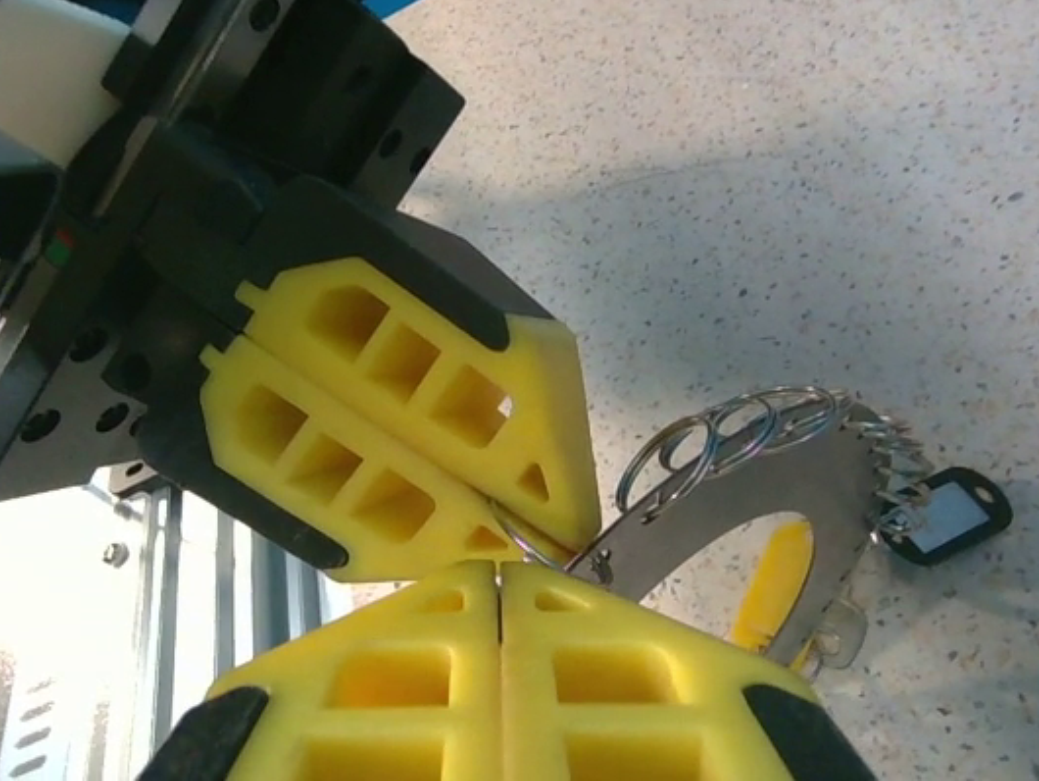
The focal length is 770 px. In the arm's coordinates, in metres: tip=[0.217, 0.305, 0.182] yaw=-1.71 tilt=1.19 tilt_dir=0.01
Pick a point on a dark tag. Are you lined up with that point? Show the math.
Dark tag: at (953, 515)
Going straight down, the gripper lands: below the image
Offset right in the image ≈ 0.082 m
Offset up in the image ≈ 0.069 m
Image right, in the arm's axes = (cos(yaw), sin(yaw)) = (cos(-1.71), sin(-1.71)) = (-0.139, -0.990)
Image up, in the arm's axes = (-sin(yaw), cos(yaw)) = (0.990, -0.139)
Move = offset right × image right + offset up × image up = 0.082 × (-0.139, -0.990) + 0.069 × (0.990, -0.139) = (0.057, -0.091) m
Target = tip + move = (0.217, 0.305) + (0.057, -0.091) = (0.274, 0.214) m
Distance to move = √(0.057² + (-0.091)²) = 0.107 m
Lined up (within 0.02 m)? 0.107 ≥ 0.02, so no
